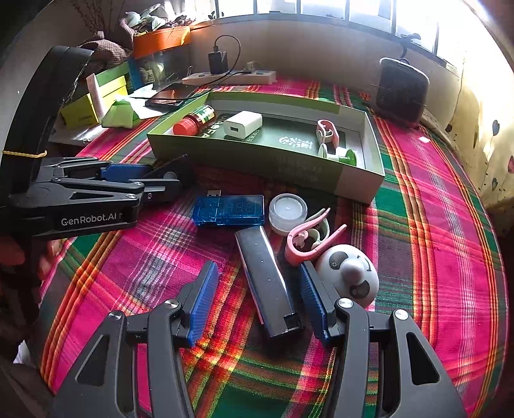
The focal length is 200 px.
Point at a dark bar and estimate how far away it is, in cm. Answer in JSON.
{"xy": [267, 280], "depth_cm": 11.0}
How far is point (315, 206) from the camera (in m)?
0.158
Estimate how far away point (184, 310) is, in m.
0.072
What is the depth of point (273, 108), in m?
0.256
